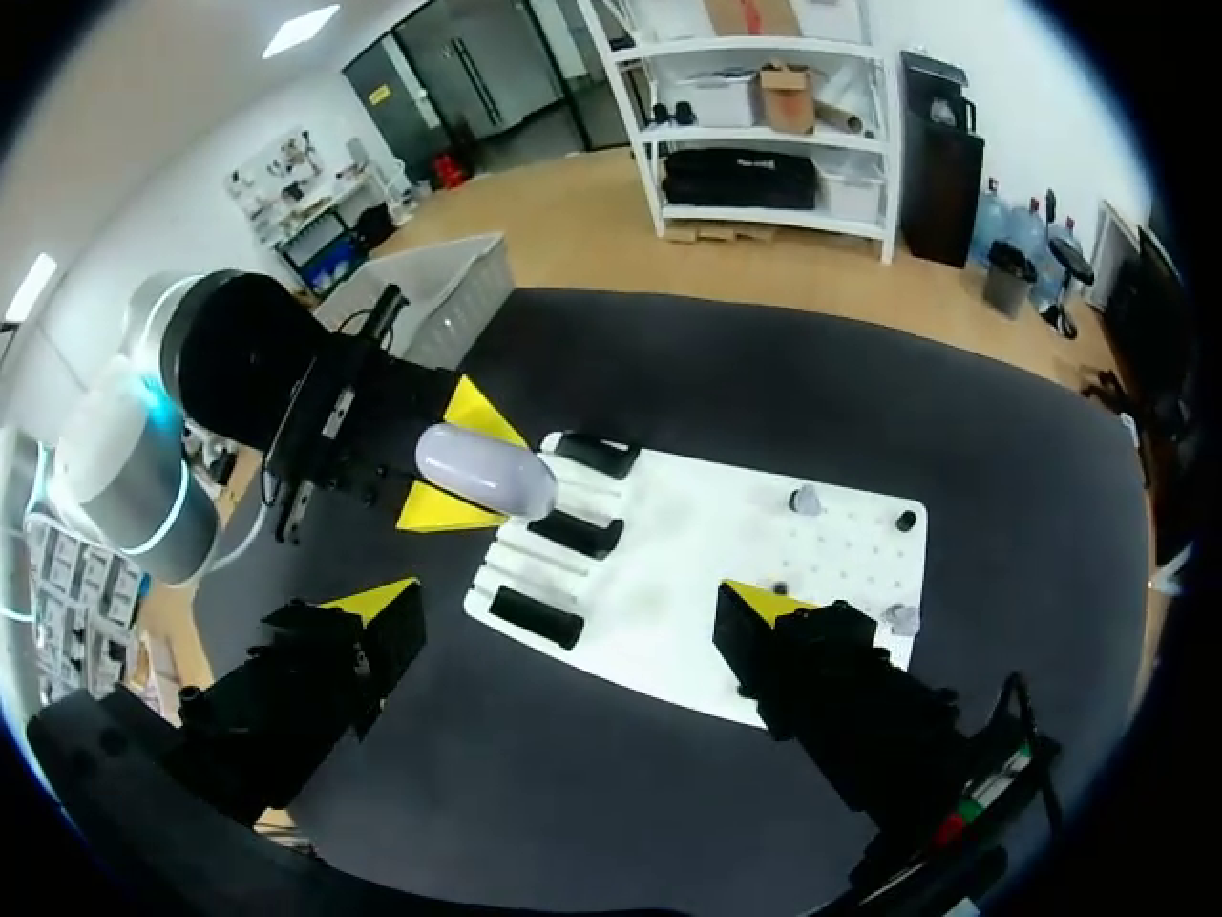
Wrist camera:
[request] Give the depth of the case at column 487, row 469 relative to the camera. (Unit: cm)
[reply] 12.8 cm
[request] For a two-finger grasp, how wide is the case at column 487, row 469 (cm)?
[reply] 2.3 cm
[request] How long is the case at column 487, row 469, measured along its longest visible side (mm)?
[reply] 51 mm
